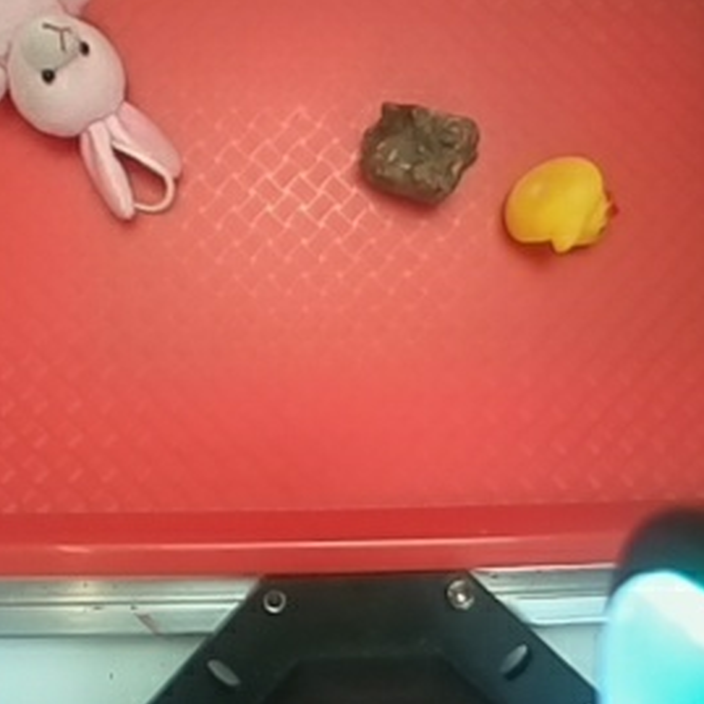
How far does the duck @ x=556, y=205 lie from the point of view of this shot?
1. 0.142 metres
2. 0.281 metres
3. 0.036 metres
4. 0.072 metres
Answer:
2.
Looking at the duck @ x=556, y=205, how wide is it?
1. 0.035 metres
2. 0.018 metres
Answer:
1.
